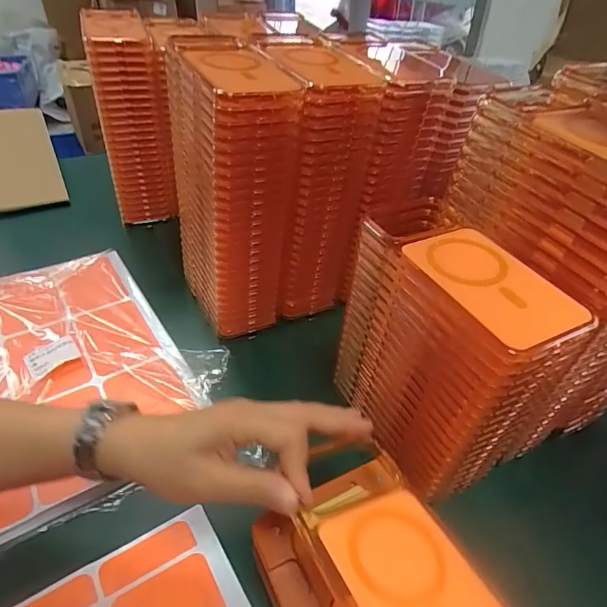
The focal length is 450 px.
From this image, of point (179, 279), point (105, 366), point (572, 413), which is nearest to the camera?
point (572, 413)

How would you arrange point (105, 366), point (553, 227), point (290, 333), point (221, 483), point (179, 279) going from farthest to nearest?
point (179, 279) → point (290, 333) → point (105, 366) → point (553, 227) → point (221, 483)

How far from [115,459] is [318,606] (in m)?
0.153

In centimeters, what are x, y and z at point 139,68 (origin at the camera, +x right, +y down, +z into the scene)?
(-21.3, -30.6, 58.5)

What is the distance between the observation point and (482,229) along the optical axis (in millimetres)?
346

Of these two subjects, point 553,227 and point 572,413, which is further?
point 572,413

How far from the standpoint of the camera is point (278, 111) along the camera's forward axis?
1.199 feet

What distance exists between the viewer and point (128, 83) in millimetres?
589

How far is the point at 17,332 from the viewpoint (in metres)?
0.513

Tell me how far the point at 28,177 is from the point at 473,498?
121.1 cm

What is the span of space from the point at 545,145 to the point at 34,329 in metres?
0.532

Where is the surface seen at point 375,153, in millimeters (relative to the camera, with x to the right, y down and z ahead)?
(73, -152, 457)

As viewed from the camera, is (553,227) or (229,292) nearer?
(553,227)

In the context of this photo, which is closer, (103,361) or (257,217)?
(257,217)

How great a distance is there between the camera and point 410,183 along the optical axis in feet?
1.651

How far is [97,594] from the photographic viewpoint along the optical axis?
0.323 m

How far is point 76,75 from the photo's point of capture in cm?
176.0

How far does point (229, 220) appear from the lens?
0.421 metres

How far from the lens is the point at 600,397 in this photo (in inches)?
16.83

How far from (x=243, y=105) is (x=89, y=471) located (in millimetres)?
284

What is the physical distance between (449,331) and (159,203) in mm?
560

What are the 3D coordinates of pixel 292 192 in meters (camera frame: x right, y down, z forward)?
(-0.011, -0.109, 0.439)

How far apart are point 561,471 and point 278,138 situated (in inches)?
18.25
